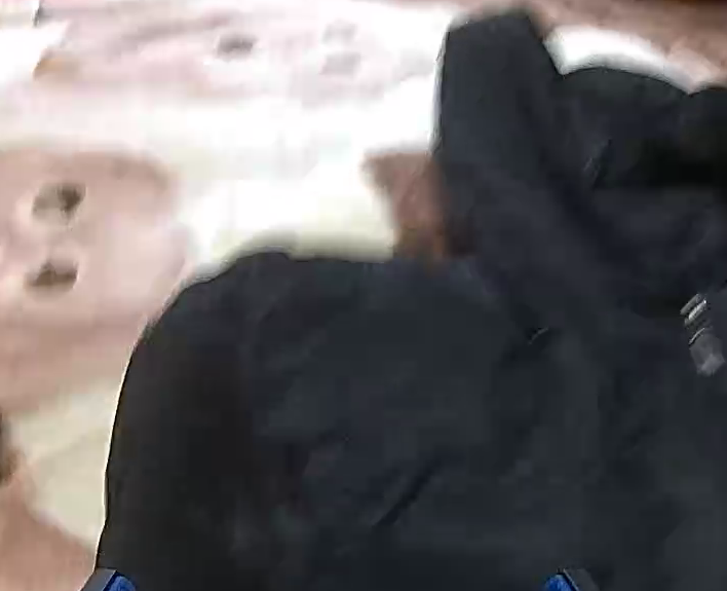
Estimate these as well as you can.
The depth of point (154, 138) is 437 mm.
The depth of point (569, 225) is 311 mm.
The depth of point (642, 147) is 409 mm.
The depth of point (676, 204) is 391 mm.
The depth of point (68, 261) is 327 mm.
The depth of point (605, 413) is 238 mm.
